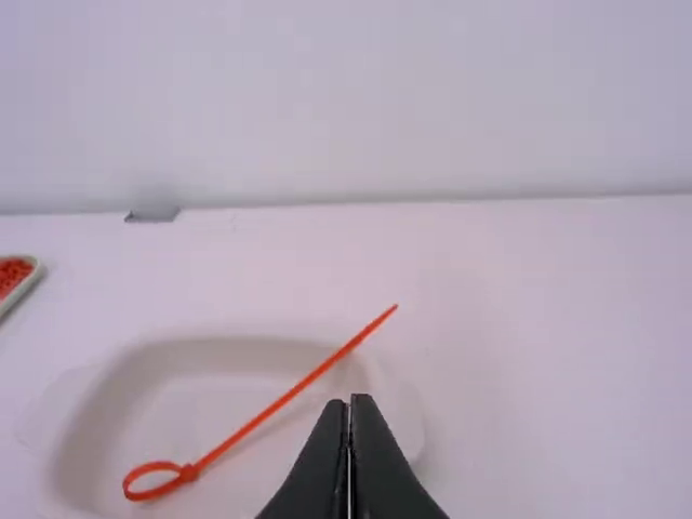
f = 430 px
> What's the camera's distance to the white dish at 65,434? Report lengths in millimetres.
About 251 mm.
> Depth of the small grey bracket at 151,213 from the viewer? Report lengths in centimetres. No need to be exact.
About 56 cm.
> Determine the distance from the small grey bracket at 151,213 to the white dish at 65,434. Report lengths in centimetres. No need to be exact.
About 36 cm.
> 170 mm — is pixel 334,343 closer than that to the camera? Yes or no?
No.
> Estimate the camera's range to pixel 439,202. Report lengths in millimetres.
About 560 mm.
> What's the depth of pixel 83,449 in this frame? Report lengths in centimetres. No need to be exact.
About 27 cm.
